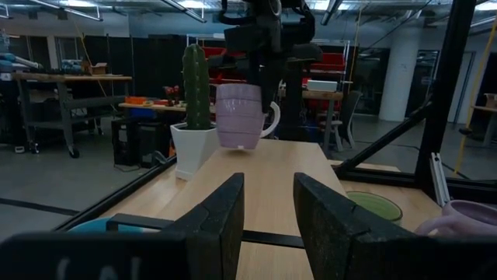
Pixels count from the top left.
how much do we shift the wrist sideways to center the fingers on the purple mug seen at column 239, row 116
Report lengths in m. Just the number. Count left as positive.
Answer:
0.029
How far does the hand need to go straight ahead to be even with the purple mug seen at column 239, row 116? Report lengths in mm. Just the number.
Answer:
298
